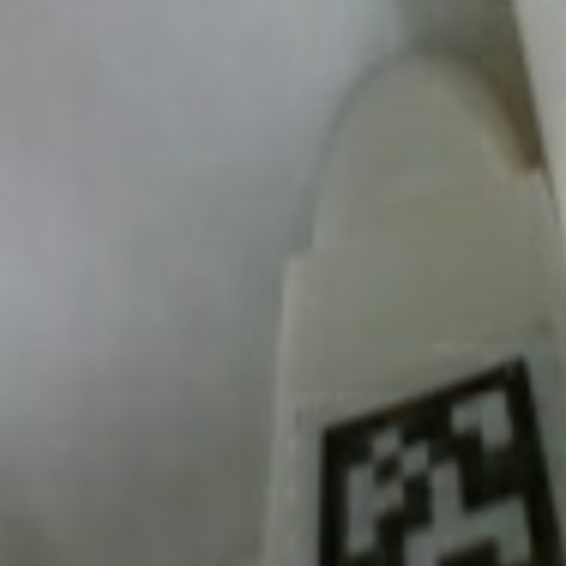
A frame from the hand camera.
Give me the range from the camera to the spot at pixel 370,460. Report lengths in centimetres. Depth: 9.0 centimetres.
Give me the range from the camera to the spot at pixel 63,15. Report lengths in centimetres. Depth: 14.0 centimetres.
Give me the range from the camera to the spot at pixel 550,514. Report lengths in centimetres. Depth: 7.8 centimetres.
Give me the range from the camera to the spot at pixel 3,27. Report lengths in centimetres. Depth: 14.1 centimetres.
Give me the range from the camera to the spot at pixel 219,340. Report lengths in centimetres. Depth: 15.1 centimetres.
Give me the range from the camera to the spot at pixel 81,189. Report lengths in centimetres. Depth: 14.7 centimetres.
